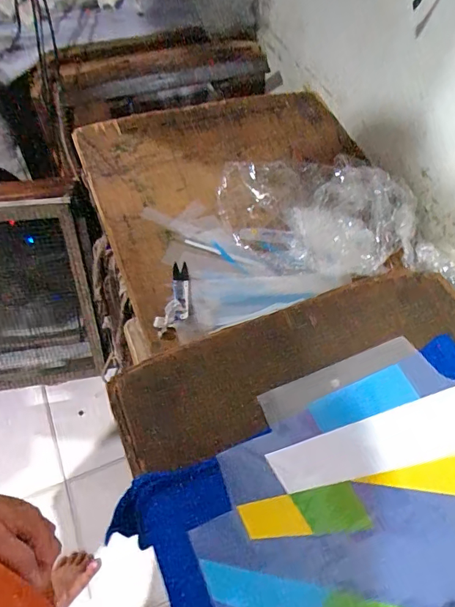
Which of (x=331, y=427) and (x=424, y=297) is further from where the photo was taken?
(x=424, y=297)

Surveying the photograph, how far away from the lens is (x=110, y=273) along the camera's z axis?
0.815 m

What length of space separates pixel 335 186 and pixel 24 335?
116.9 cm

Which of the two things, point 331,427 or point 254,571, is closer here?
point 254,571

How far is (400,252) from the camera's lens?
2.674 ft

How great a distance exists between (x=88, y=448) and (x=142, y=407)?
2.884 ft

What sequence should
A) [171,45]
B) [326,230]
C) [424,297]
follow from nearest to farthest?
1. [424,297]
2. [326,230]
3. [171,45]

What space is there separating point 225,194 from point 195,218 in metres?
0.101

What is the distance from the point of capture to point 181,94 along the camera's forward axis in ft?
3.746

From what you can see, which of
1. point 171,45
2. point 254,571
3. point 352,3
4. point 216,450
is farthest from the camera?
point 171,45

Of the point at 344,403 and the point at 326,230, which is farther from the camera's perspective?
the point at 326,230

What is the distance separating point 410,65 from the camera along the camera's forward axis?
83.9cm

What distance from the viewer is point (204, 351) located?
2.165ft

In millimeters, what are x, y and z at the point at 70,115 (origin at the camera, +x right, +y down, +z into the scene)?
(-426, -511, 1172)

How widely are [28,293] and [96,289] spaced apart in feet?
2.198

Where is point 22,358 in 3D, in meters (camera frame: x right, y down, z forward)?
(-0.714, 0.193, 1.496)

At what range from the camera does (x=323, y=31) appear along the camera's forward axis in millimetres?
1098

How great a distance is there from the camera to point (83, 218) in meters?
1.157

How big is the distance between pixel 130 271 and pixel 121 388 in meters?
0.247

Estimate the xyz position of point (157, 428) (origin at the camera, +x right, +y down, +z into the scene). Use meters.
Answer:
(-0.099, 0.176, 0.605)

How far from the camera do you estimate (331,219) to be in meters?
0.842

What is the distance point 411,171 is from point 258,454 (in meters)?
0.659

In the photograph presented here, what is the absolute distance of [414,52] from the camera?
0.816m
